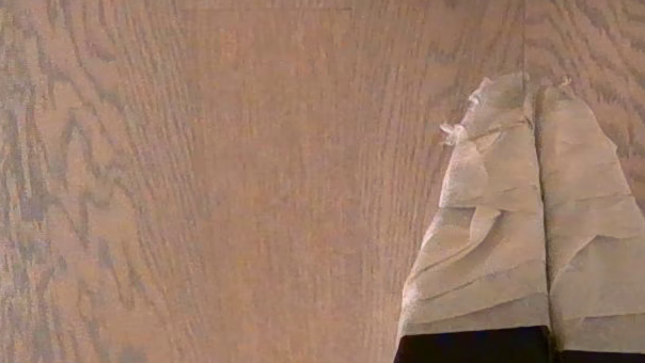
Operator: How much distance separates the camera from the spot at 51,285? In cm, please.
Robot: 66.0 cm.
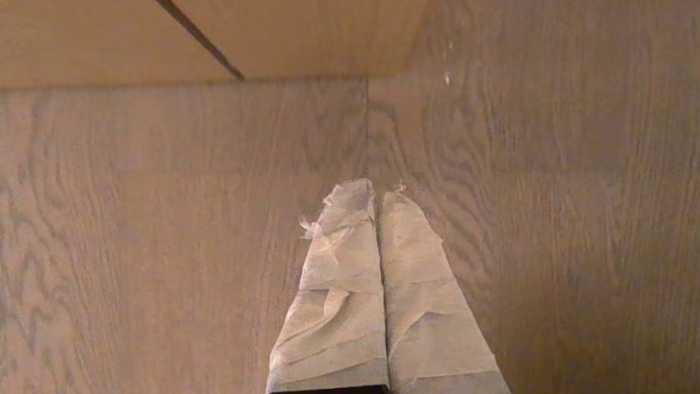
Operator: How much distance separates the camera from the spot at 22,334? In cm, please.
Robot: 58.6 cm.
